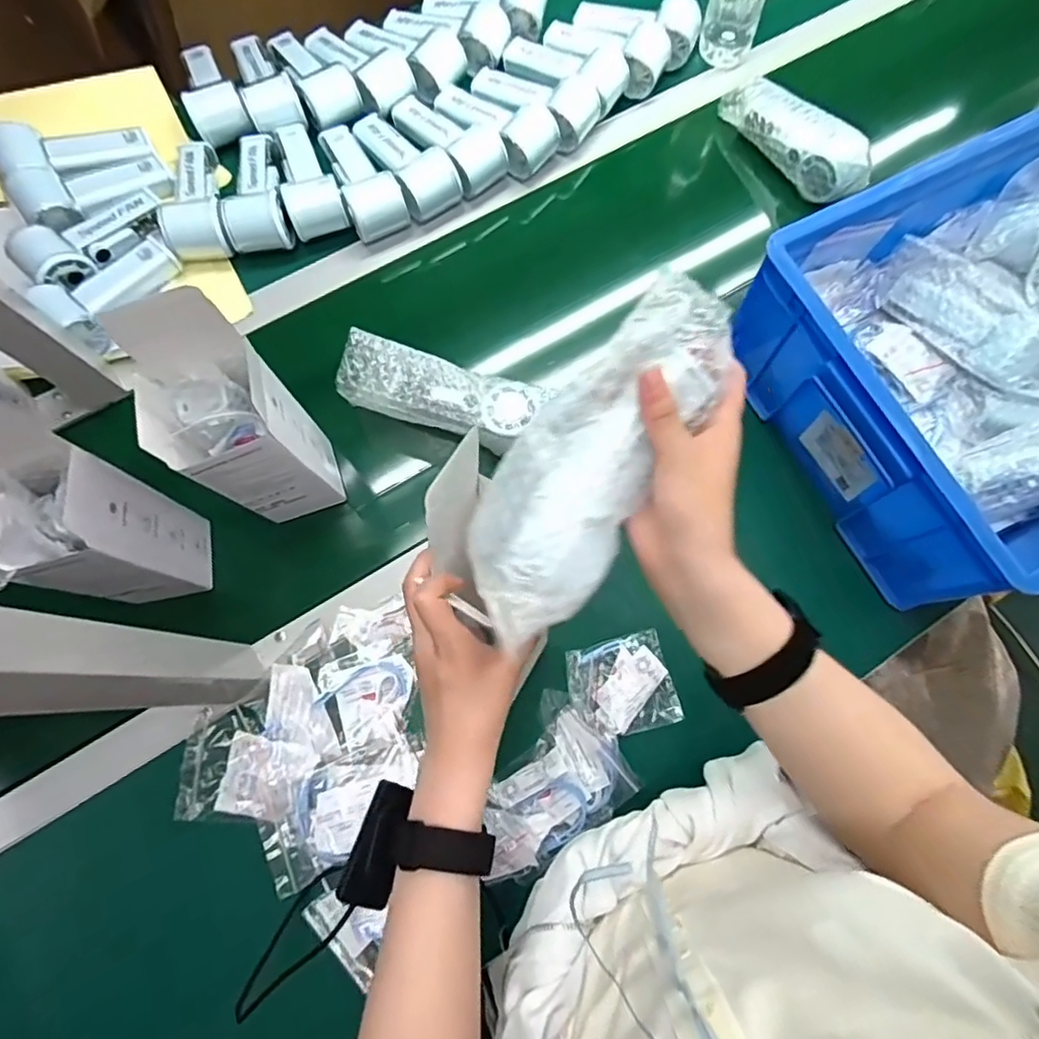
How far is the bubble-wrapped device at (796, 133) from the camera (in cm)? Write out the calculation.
Edge pixels: (746, 84), (857, 192)
Real size: about 18.4 cm
Size in pixels = sqrt((857 - 746)^2 + (192 - 84)^2) = 155 px
Focal length: about 590 px
Distance from the camera = focal length * real size / size in pixels = 590 * 18.4 / 155 = 70.0 cm
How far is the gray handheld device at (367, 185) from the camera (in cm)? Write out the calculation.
Edge pixels: (342, 125), (386, 237)
Real size: about 13.5 cm
Size in pixels = sqrt((386 - 342)^2 + (237 - 125)^2) = 120 px
Distance from the camera = focal length * real size / size in pixels = 590 * 13.5 / 120 = 66.4 cm
